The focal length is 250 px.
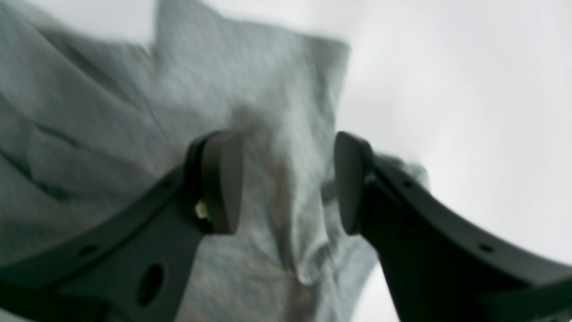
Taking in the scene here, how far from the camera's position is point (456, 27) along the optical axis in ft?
0.75

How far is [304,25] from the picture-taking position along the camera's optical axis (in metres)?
0.22

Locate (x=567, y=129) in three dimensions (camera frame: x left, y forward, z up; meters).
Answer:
(-0.272, 0.231, 0.030)

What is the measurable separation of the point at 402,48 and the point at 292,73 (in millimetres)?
105

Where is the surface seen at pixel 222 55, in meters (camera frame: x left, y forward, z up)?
(0.053, 0.203, 0.088)

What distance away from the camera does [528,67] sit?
232mm

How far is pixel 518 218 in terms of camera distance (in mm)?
222

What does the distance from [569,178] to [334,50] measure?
255 mm

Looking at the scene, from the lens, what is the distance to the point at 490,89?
8.96 inches

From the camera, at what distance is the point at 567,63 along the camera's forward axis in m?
0.24

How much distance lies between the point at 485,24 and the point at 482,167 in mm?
137

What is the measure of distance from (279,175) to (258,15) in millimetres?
141

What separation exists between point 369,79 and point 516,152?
0.15 m

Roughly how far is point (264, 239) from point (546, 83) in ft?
1.00

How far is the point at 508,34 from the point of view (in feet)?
0.76

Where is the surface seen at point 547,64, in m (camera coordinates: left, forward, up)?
(-0.255, 0.234, 0.095)

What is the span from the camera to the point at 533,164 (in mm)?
226

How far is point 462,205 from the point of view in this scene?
0.717ft
